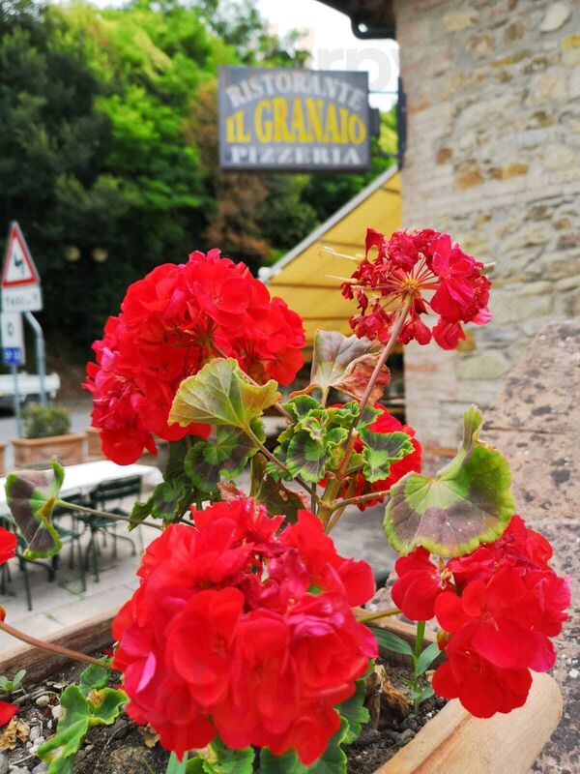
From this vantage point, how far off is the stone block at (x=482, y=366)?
488.0 centimeters
